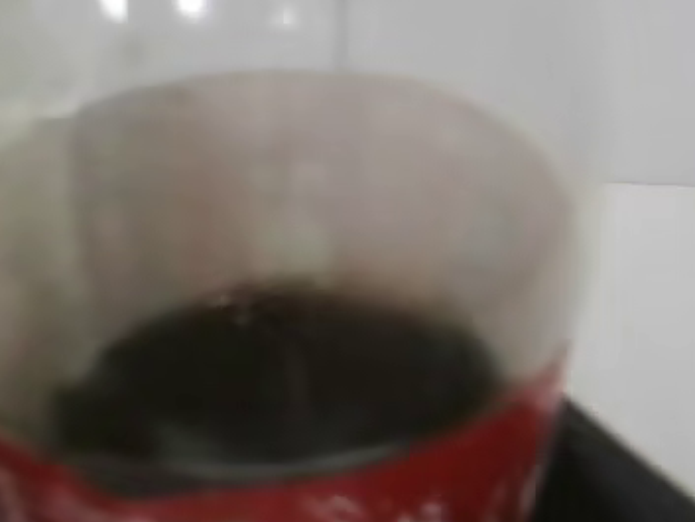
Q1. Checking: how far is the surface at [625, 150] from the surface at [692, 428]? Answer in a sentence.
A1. The segment joining the surface at [625, 150] and the surface at [692, 428] has a length of 123 mm.

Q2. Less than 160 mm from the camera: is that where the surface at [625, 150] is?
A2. nope

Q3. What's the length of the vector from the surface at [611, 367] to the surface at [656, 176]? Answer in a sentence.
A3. As the crow flies, the surface at [611, 367] to the surface at [656, 176] is 103 mm.

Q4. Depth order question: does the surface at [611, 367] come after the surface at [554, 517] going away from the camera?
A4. yep

